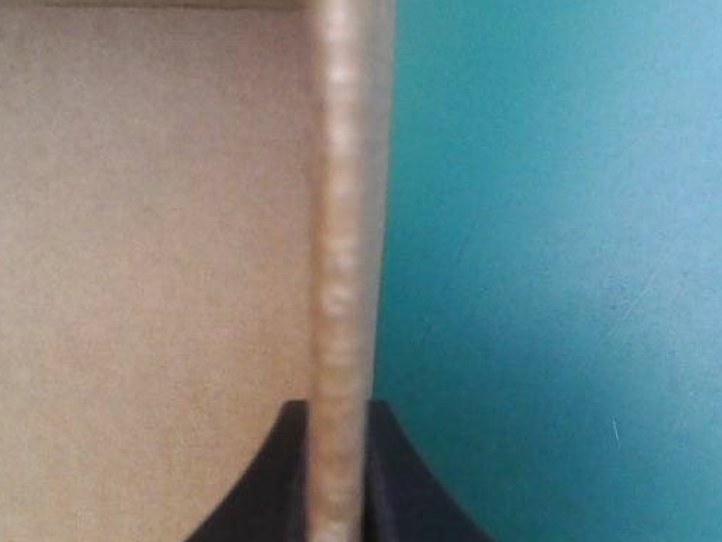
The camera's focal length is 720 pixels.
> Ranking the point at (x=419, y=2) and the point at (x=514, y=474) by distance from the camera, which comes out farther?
The point at (x=419, y=2)
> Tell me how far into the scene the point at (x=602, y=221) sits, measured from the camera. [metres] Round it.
About 0.36 metres
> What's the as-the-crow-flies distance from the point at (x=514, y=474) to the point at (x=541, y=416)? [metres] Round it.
About 0.03 metres
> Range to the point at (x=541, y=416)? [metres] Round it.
About 0.35 metres
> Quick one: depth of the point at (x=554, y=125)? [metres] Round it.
About 0.38 metres
